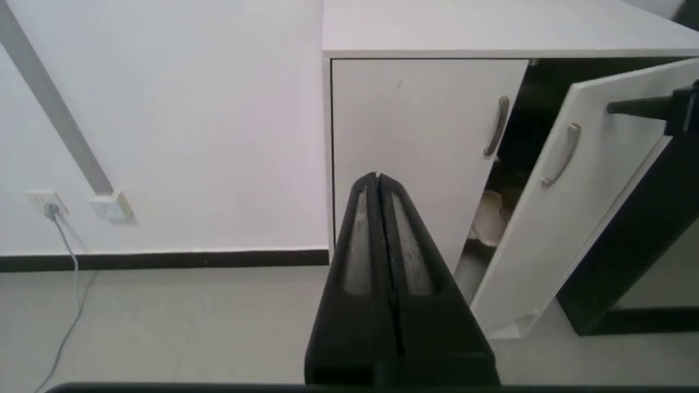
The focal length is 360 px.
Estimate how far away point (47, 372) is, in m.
0.999
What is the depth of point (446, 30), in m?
0.524
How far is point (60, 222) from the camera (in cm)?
107.4
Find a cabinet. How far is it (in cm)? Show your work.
Location: (425, 153)
Edges: (328, 168), (638, 168)
Size in the image = 638 - 328 = 310 px
Physical size: about 55.7 cm
Distance = focal length * physical size / size in the image = 360 * 55.7 / 310 = 64.7 cm
